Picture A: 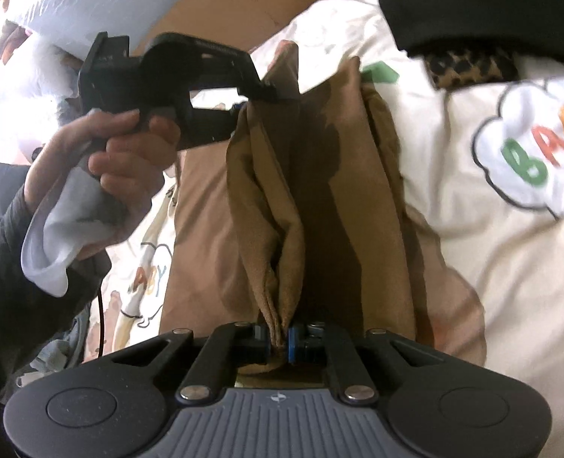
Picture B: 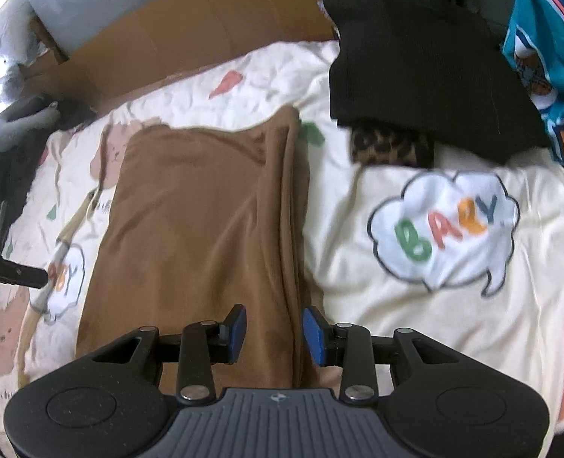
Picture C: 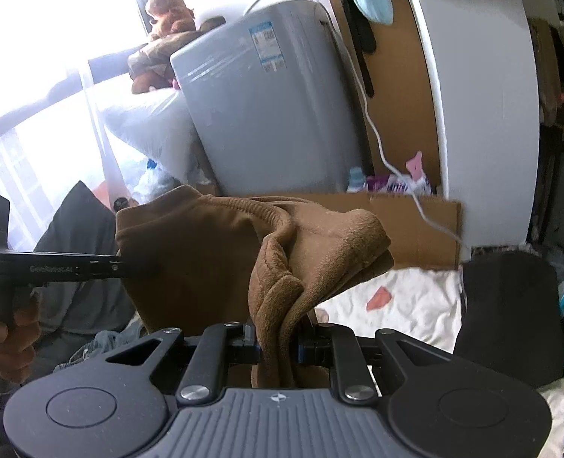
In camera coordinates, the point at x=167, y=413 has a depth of 4.8cm.
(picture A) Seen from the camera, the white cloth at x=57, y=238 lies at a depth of 13.8cm.
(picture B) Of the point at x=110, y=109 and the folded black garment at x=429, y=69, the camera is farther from the point at x=110, y=109.
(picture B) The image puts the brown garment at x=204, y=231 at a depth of 28.8cm.
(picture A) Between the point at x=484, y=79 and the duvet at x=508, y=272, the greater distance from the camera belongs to the point at x=484, y=79.
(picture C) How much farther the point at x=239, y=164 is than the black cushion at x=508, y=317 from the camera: 56.0cm.
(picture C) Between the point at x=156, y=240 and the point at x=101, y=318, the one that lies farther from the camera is the point at x=101, y=318.
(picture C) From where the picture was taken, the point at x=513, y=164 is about 47.2cm away.
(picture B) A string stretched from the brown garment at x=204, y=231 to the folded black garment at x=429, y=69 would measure 30.6cm.
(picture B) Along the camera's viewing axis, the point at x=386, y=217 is 26.9cm out.
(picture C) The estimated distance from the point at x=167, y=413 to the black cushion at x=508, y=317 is 60.6cm.
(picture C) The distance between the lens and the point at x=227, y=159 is 97.4cm.
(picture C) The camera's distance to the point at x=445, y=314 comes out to 57.4cm.
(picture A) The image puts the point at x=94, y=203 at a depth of 15.5cm.
